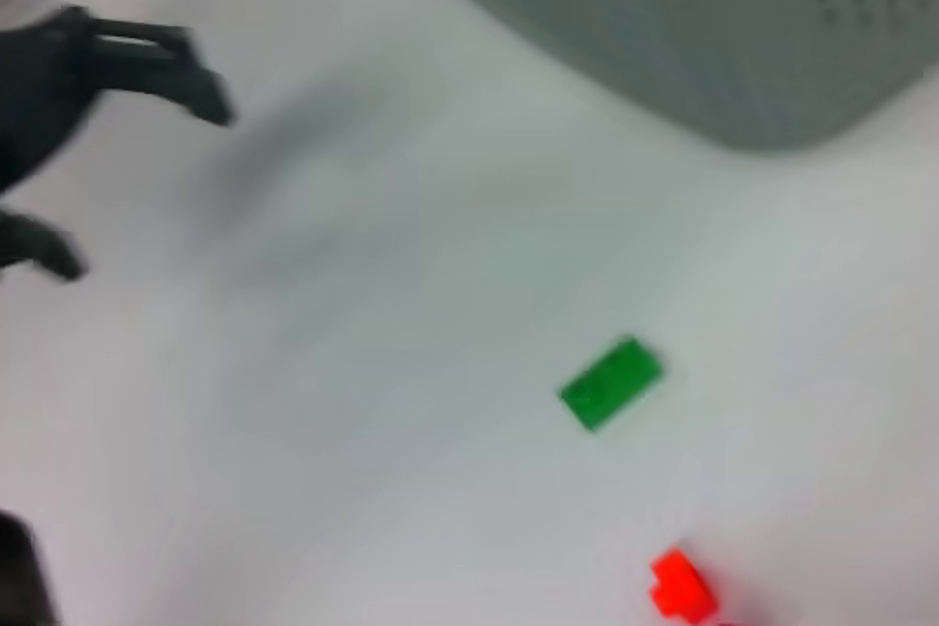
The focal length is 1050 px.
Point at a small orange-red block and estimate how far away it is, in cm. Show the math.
Pixel: (682, 586)
Opposite edges: (656, 608), (702, 574)
Size in pixels = √((702 - 656)² + (608 - 574)²) = 57 px
Physical size ≈ 1.7 cm
Depth = focal length × physical size / size in pixels = 1050 × 1.7 / 57 = 31.3 cm
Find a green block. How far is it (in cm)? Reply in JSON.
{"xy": [612, 381], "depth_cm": 35.5}
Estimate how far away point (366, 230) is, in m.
0.458
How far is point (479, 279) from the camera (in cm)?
41.3
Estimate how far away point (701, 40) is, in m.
0.326
